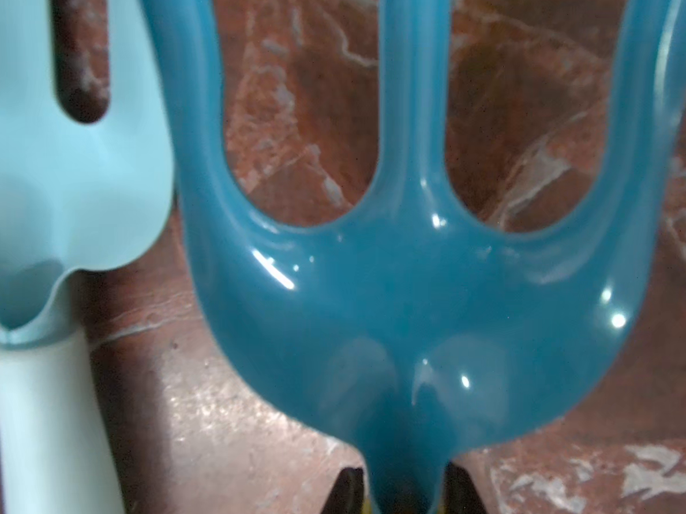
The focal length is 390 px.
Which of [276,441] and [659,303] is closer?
[659,303]

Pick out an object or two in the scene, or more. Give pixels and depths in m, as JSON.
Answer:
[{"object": "light blue rake", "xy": [21, 165], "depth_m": 0.100}]

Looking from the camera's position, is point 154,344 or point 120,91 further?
point 154,344

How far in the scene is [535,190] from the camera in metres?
0.085

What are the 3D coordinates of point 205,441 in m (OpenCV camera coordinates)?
(-0.038, 0.050, 0.119)

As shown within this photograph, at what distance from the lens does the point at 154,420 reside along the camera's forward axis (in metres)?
0.120

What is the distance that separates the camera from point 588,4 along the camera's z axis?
2.91 inches

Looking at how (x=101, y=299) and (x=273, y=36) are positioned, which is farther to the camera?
(x=101, y=299)

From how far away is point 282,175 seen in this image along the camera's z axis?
0.095 metres

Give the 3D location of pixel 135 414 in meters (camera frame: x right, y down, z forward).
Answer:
(-0.058, 0.042, 0.120)

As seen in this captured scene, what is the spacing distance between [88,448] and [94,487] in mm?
11

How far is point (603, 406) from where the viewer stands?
0.311 ft

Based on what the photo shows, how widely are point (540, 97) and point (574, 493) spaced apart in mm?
102

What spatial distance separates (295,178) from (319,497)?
3.44 inches

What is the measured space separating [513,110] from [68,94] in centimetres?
10.1

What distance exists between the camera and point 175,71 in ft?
0.301

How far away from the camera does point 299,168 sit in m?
0.094

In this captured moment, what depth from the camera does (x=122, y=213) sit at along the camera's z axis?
0.096 m
